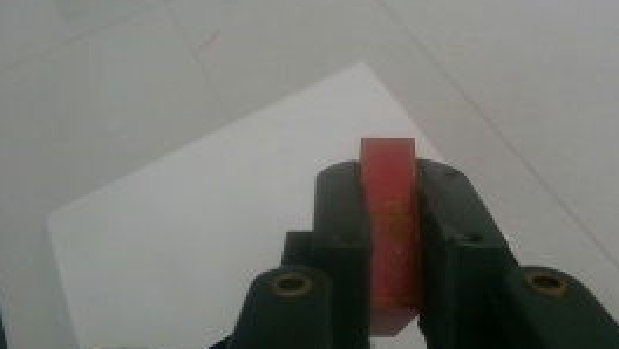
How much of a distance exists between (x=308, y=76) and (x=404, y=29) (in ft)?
0.169

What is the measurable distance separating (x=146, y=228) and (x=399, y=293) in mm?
139

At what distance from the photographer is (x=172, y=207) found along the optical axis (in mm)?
205

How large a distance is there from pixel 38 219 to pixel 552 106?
21.5 centimetres

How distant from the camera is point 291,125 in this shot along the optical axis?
8.57 inches

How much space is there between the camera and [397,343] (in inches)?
6.57

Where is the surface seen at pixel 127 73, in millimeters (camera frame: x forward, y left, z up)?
(246, 85, 48)

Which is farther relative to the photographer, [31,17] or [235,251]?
[31,17]

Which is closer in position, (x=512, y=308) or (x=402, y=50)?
(x=512, y=308)

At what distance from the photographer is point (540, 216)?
18.2cm

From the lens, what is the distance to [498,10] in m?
0.236

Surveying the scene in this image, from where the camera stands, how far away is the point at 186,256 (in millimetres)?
194

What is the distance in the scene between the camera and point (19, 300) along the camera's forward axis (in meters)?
0.194

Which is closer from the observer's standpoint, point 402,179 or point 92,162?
point 402,179

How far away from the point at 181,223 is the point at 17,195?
7.5 centimetres

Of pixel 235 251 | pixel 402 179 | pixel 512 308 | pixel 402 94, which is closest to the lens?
pixel 512 308

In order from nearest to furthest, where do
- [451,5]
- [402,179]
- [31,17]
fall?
1. [402,179]
2. [451,5]
3. [31,17]

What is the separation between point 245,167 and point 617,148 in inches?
5.82

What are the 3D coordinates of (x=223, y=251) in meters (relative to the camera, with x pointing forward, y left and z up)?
(0.193, 0.031, -0.029)

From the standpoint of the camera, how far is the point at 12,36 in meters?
0.269

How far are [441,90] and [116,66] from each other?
0.153 meters

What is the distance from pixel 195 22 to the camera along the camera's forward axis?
25.8 cm

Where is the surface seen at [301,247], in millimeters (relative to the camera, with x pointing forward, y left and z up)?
(84, 1, -12)
